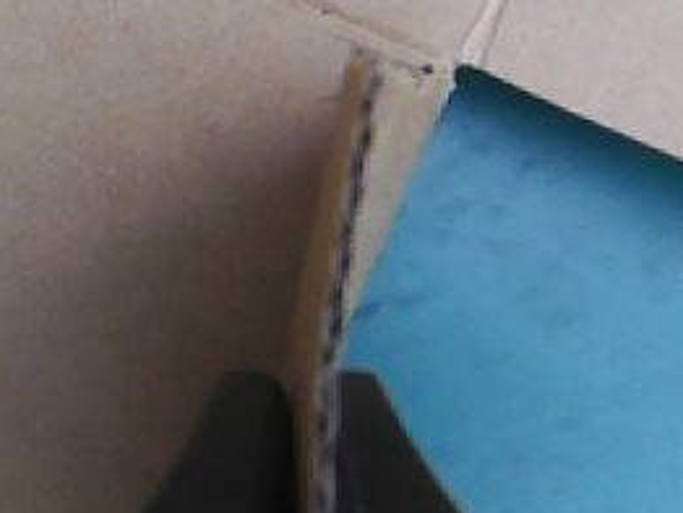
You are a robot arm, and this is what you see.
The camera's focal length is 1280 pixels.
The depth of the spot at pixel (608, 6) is 17.9 centimetres.
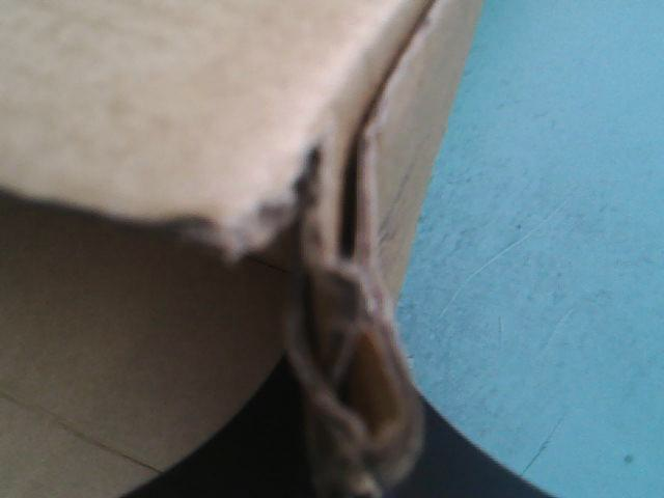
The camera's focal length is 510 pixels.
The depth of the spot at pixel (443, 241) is 27.1 centimetres.
